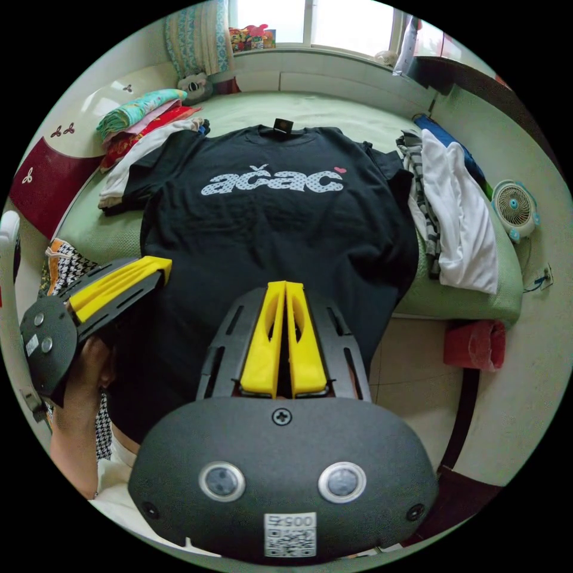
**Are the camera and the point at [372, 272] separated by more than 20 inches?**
no

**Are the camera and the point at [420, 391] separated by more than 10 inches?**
yes

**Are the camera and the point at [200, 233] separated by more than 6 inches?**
yes

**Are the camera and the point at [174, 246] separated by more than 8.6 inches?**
yes

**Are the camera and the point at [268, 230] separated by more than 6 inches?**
yes

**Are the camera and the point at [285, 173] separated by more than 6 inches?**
yes

